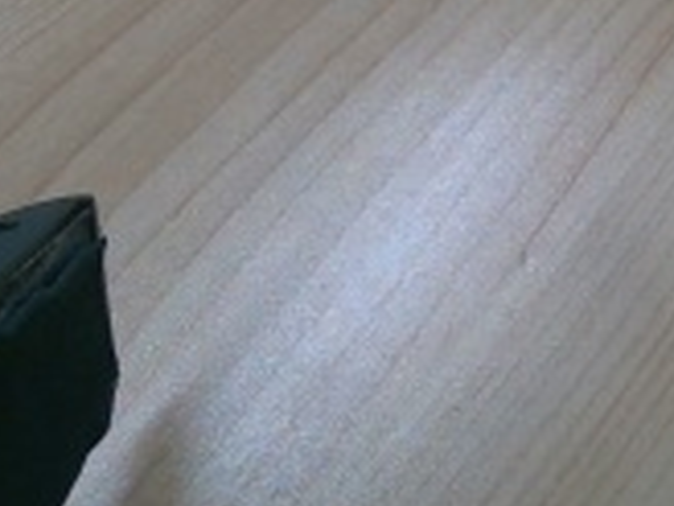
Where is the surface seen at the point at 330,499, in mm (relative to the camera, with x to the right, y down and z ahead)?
(-1, 33, 118)

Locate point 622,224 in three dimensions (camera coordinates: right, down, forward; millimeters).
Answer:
(45, -5, 137)

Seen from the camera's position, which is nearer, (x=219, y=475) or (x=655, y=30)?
(x=219, y=475)

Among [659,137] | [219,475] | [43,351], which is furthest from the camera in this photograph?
[659,137]

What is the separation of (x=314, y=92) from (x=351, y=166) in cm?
1.6

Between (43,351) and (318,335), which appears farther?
(318,335)

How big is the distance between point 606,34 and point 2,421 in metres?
0.12

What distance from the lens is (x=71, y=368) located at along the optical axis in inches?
3.62

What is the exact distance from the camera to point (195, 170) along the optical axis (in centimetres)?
14.2

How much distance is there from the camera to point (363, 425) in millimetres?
123

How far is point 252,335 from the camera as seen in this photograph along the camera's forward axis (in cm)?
12.9

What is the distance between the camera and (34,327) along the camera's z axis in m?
0.08

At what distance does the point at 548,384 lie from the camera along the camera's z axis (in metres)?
0.12

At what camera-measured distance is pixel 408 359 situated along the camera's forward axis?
12.7 cm

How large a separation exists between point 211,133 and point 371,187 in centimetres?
2.7

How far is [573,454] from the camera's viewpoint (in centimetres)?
12.0

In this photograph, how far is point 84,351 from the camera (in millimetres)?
95

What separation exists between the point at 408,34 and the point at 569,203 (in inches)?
1.63

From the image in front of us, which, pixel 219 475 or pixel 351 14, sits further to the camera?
pixel 351 14

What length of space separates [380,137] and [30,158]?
0.179 ft

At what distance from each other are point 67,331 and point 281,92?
7.0 centimetres

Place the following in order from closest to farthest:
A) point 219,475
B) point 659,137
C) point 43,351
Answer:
point 43,351, point 219,475, point 659,137

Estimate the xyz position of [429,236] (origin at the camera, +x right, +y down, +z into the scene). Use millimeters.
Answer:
(14, -3, 136)
